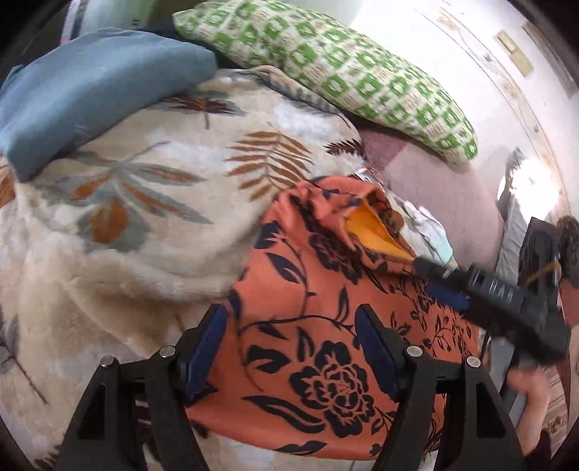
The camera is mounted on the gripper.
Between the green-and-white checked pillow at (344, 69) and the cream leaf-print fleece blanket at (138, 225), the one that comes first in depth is the cream leaf-print fleece blanket.
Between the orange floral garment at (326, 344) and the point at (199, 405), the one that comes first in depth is the point at (199, 405).
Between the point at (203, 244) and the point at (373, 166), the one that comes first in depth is the point at (203, 244).
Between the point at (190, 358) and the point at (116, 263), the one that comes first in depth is the point at (190, 358).
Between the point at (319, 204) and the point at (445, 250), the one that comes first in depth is the point at (319, 204).
